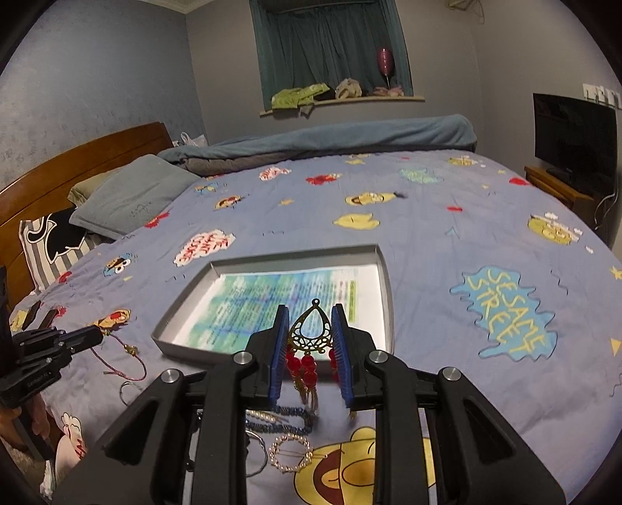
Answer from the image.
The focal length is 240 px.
Question: Could you estimate how far the tray near (272, 264) is from the camera?
1: 153.7 centimetres
2: 77.1 centimetres
3: 19.4 centimetres
4: 38.7 centimetres
Answer: 4

Question: Which one's further back, the pearl circle clip near (290, 455) or the point at (202, 316)?
1: the point at (202, 316)
2: the pearl circle clip near (290, 455)
Answer: 1

Question: Compute the depth of the point at (234, 377) in camera coordinates.
1: 6.5 centimetres
2: 3.2 centimetres
3: 1.6 centimetres
4: 13.0 centimetres
Answer: 1

Question: Does the camera see the point at (312, 133) from a shorter distance than the point at (173, 368)?
1: Yes
2: No
Answer: 2

